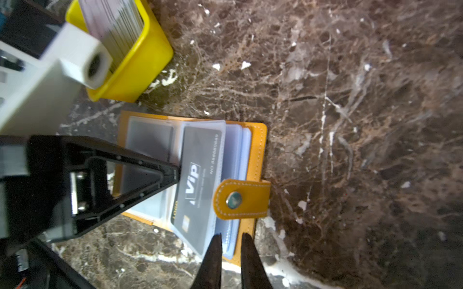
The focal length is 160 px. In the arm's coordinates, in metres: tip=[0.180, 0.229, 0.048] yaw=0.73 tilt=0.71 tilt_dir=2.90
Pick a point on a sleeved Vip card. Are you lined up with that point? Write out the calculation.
Sleeved Vip card: at (200, 170)
Spot straight below the gripper: (248, 224)
Offset right in the picture ~ -0.035 m
Offset up in the picture ~ 0.040 m
Picture right, in the arm's axes = (cos(yaw), sin(yaw)) = (cos(0.73), sin(0.73)) = (0.745, 0.667)
Picture up, in the arm's axes = (-sin(yaw), cos(yaw)) = (-0.667, 0.745)
Move = offset right * picture right + offset up * picture up = -0.035 * (0.745, 0.667) + 0.040 * (-0.667, 0.745) = (-0.053, 0.006) m
Goal = tip + move = (0.180, 0.229) + (-0.053, 0.006) = (0.127, 0.235) m
Distance to move = sqrt((-0.053)**2 + 0.006**2) = 0.053 m
Lined up (within 0.02 m)? 0.053 >= 0.02, so no
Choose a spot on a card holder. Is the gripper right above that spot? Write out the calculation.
Card holder: at (258, 140)
Spot straight below the gripper: (248, 224)
Offset right in the picture ~ 0.010 m
Offset up in the picture ~ 0.061 m
Picture right, in the arm's axes = (cos(yaw), sin(yaw)) = (cos(0.73), sin(0.73)) = (0.745, 0.667)
Picture up, in the arm's axes = (-sin(yaw), cos(yaw)) = (-0.667, 0.745)
Move = offset right * picture right + offset up * picture up = 0.010 * (0.745, 0.667) + 0.061 * (-0.667, 0.745) = (-0.033, 0.052) m
Goal = tip + move = (0.180, 0.229) + (-0.033, 0.052) = (0.147, 0.281) m
Distance to move = sqrt((-0.033)**2 + 0.052**2) = 0.062 m
Lined up (within 0.02 m)? 0.062 >= 0.02, so no
